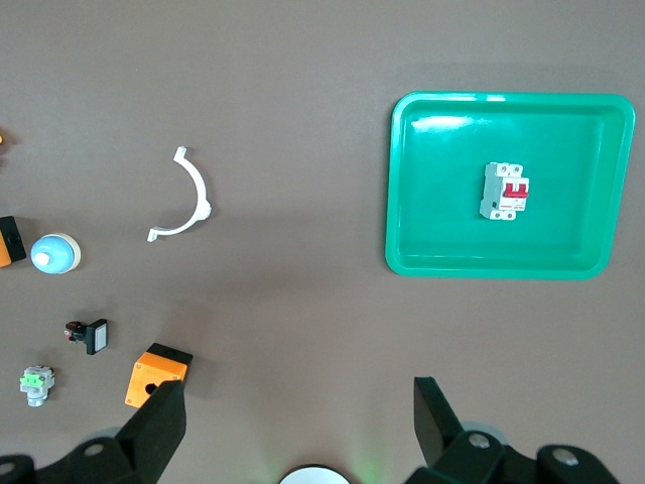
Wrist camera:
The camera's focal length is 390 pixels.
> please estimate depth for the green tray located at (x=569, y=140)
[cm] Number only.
56.0
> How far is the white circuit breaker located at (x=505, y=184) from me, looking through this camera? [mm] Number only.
512
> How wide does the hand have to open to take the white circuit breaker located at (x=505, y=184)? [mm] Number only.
61
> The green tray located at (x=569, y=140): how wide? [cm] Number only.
32.9
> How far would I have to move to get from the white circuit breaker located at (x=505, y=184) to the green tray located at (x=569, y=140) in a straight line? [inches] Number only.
5.7
